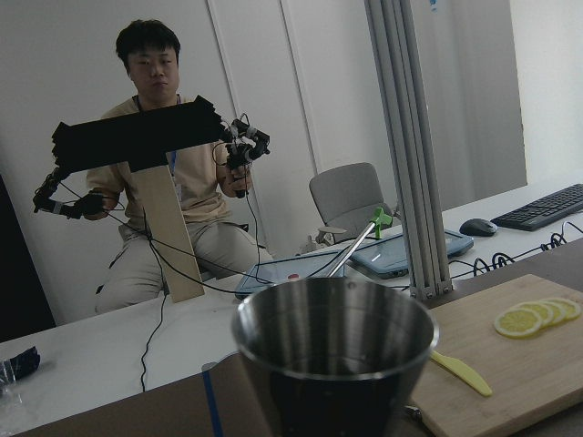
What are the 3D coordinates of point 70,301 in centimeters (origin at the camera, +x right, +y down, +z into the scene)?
(-121.5, 44.4, 232.2)

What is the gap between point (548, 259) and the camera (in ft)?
2.526

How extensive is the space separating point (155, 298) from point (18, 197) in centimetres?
129.4

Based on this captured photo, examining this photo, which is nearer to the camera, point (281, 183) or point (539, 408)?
point (539, 408)

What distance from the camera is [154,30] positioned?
147.3 cm

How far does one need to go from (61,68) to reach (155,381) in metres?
1.943

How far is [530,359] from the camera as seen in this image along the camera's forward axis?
497 millimetres

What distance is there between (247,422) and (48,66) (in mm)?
2258

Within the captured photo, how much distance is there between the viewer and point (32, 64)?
83.33 inches

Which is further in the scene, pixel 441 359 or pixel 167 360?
pixel 167 360

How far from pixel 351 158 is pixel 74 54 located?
1.681 meters

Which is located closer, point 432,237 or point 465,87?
point 432,237

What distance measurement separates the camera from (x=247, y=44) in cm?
244.1

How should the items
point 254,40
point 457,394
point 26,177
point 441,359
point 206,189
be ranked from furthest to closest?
point 254,40 → point 26,177 → point 206,189 → point 441,359 → point 457,394

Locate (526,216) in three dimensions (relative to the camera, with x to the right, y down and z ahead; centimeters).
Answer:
(70.2, -1.4, 127.0)

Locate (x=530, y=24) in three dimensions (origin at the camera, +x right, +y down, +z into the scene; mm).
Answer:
(1263, -1043, 2230)

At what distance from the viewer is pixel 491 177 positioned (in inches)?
101.01

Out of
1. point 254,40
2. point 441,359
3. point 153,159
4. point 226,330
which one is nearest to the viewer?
point 441,359

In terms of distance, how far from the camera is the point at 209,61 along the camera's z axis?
7.854 feet

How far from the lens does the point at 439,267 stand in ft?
2.335

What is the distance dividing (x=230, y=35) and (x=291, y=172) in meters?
0.862

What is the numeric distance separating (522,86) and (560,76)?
28.8cm

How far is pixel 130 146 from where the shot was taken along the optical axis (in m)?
1.118
